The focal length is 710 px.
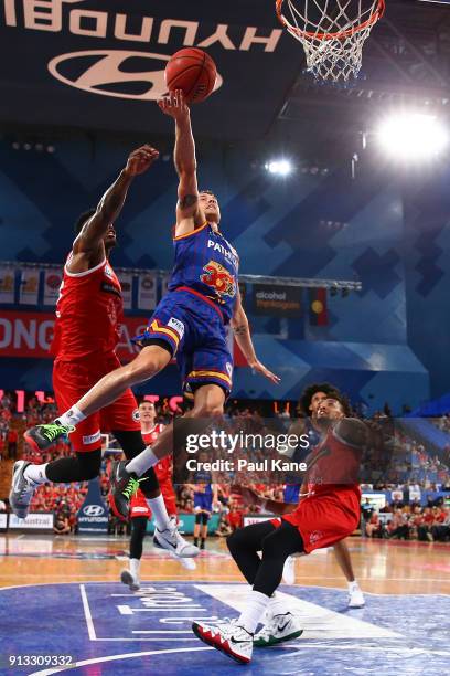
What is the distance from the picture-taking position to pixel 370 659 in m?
4.43

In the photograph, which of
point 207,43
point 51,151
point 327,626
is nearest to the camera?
point 327,626

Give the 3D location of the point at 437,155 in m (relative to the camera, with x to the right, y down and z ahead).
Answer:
(7.69, -6.61, 25.69)

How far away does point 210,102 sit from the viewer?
18.4m

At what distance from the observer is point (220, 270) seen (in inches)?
199

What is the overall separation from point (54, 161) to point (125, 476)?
21.7 m

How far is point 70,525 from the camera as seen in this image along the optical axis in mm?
17750

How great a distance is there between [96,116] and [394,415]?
13.8m

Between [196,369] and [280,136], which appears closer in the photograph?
[196,369]

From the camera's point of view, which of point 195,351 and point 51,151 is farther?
point 51,151

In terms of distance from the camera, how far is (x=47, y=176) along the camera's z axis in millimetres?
24453

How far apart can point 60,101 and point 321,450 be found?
16.0 meters

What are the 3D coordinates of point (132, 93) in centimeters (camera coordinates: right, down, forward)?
(-231, -613, 1778)

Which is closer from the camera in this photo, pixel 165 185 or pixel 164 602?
pixel 164 602

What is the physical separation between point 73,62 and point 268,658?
1425 cm

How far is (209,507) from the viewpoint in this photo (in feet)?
50.4

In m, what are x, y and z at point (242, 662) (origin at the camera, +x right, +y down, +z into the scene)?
(0.10, 1.97, 4.32)

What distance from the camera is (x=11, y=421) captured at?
71.3 ft

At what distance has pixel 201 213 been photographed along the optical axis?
5145mm

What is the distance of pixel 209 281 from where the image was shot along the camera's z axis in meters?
5.00

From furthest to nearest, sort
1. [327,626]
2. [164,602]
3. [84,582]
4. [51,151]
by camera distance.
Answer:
[51,151], [84,582], [164,602], [327,626]

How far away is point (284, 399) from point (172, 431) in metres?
19.5

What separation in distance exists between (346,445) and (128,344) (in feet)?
56.4
